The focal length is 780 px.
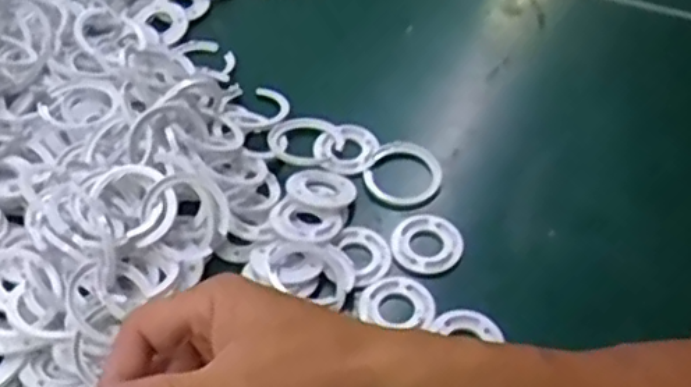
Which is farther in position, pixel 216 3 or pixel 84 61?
pixel 216 3

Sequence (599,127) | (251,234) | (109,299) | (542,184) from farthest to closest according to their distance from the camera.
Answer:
1. (542,184)
2. (599,127)
3. (251,234)
4. (109,299)

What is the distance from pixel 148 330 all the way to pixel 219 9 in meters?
0.385

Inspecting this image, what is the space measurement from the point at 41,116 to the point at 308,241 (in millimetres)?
194

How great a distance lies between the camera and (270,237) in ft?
1.569

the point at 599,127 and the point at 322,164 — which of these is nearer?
the point at 322,164

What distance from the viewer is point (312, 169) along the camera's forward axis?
0.524 metres

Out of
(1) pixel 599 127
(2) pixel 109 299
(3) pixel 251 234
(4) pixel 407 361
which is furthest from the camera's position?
(1) pixel 599 127

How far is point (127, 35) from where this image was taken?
0.595 m

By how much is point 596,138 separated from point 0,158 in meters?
0.444

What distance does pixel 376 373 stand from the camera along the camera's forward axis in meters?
0.317

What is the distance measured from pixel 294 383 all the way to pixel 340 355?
2.2 centimetres

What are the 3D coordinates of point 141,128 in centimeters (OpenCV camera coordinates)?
(-12.3, -3.8, 47.5)

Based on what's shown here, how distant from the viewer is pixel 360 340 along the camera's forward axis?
1.072 feet

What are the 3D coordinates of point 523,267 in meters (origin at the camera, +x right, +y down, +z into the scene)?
(0.112, 0.047, 0.488)

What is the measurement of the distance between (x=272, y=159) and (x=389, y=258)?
0.104 meters

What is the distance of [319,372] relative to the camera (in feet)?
1.029

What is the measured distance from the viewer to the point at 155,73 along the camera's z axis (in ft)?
1.816

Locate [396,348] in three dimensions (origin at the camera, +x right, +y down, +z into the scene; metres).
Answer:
(0.022, 0.066, 0.326)

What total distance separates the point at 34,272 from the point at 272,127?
18.9cm

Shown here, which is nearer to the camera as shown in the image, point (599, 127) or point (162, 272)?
point (162, 272)

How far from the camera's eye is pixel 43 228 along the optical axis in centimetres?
43.8

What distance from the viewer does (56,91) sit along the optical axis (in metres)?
0.532
